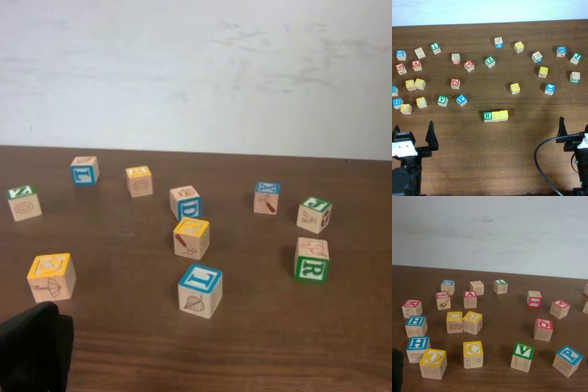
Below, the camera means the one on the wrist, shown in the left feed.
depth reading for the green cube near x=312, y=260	331 millimetres.
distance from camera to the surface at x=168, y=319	312 millimetres.
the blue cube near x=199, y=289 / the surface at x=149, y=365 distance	68 millimetres.
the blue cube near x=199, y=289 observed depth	299 millimetres.
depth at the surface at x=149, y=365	274 millimetres.
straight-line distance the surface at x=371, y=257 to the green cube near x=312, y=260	91 millimetres.
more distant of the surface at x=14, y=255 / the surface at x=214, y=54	The surface at x=214, y=54.
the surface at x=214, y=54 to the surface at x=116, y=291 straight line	383 millimetres.
